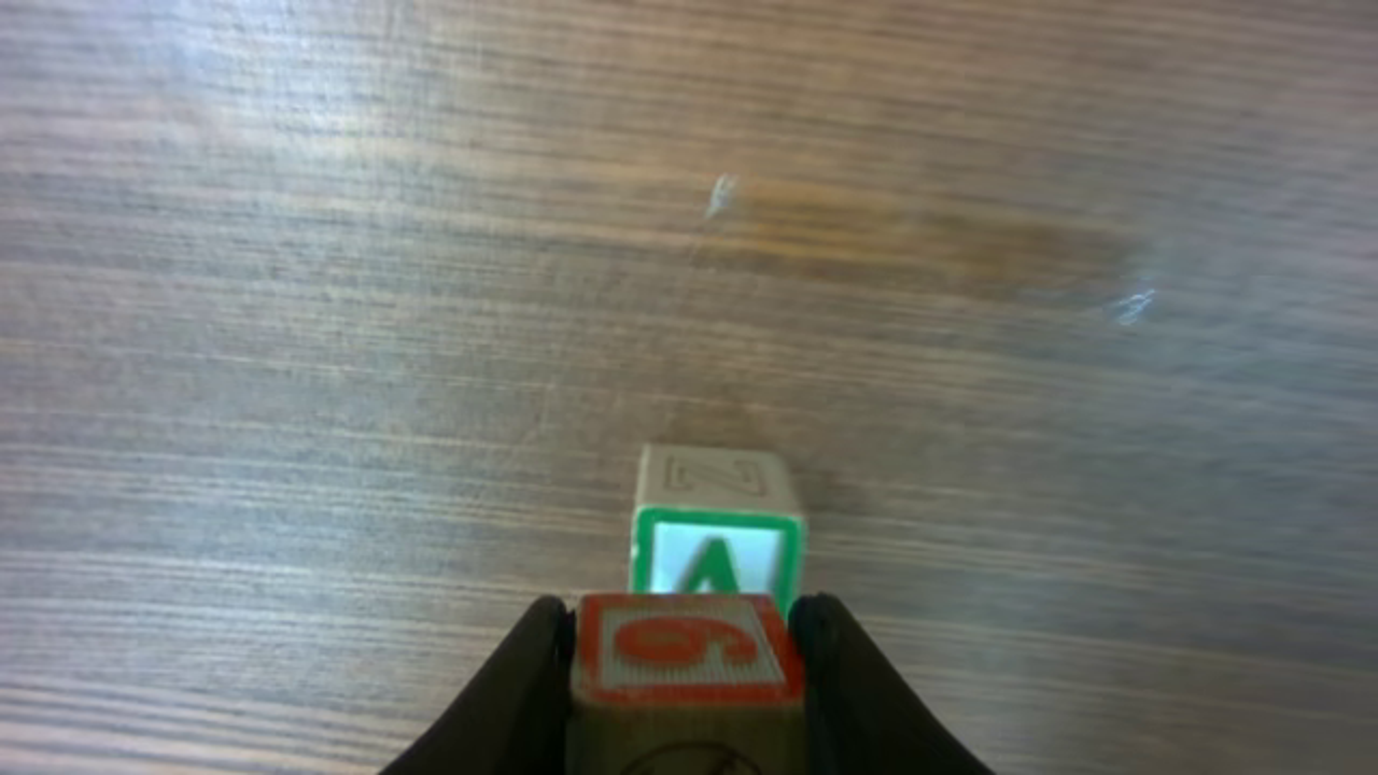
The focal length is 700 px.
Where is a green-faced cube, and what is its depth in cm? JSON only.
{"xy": [720, 517], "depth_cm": 12.0}
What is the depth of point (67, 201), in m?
0.136
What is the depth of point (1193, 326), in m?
0.142
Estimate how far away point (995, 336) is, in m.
0.143
